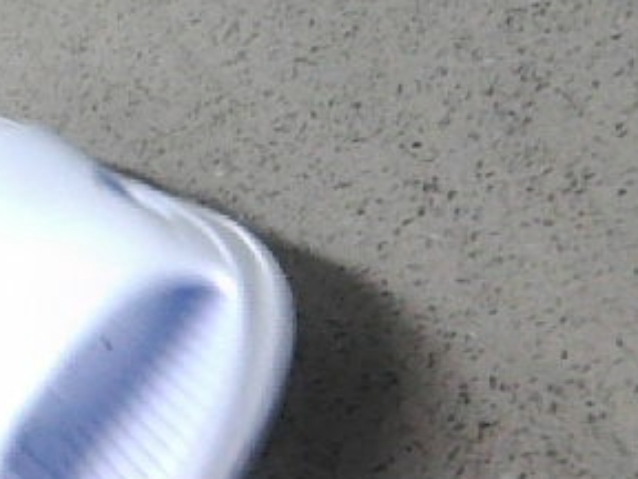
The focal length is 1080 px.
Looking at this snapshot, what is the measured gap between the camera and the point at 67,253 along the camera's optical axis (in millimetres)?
260

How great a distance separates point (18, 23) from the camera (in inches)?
19.34

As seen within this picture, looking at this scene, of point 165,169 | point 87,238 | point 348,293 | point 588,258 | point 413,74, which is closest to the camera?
point 87,238

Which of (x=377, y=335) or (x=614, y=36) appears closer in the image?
(x=377, y=335)

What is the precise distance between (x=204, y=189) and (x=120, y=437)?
0.147 m

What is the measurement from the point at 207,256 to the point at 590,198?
110 millimetres

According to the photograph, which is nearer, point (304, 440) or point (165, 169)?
point (304, 440)

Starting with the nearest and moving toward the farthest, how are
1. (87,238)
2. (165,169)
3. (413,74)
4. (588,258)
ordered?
(87,238) → (588,258) → (413,74) → (165,169)

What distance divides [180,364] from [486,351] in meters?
0.090

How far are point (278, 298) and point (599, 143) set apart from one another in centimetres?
11.1

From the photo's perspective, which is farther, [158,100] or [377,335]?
[158,100]

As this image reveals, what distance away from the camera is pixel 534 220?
310 millimetres

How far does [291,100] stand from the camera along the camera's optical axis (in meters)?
0.381

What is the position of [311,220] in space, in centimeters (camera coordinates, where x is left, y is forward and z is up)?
(0.3, 34.7, 0.6)

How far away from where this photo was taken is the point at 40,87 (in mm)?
455

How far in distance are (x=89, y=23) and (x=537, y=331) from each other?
25.9cm

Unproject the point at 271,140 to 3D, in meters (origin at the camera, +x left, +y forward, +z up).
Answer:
(0.016, 0.374, 0.034)

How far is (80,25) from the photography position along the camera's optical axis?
46.5cm

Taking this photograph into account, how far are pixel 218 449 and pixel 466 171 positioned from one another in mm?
133

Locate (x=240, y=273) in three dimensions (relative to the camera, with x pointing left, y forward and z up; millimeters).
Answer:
(18, 256, -8)

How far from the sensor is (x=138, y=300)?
0.249 m

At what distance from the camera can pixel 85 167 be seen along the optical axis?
29.4cm

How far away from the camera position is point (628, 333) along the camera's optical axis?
280 millimetres
